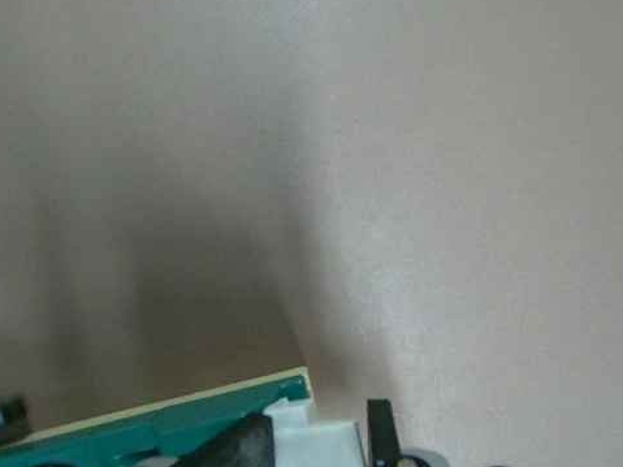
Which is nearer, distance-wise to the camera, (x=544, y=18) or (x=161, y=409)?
(x=161, y=409)

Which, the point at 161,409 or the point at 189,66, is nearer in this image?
the point at 161,409

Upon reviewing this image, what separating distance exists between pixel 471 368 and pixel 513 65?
130 millimetres

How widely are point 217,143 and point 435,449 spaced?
0.151m

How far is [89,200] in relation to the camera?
20.2 cm

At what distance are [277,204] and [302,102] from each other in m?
0.044

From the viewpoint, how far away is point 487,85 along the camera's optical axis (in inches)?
8.34

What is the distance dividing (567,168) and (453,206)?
54 millimetres

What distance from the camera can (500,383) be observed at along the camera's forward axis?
19.9cm

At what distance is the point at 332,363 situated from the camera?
7.81 inches

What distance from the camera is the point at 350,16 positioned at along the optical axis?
0.213 meters

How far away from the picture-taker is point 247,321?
0.199 metres

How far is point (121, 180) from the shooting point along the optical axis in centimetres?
20.3

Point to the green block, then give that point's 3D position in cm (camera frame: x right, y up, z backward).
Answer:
(120,439), at (-6.2, -6.7, -16.5)

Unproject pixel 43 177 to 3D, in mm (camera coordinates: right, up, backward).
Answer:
(-104, 22, -203)

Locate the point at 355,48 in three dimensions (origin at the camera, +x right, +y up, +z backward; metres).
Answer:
(0.019, 0.077, -0.212)

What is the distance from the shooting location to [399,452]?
125mm
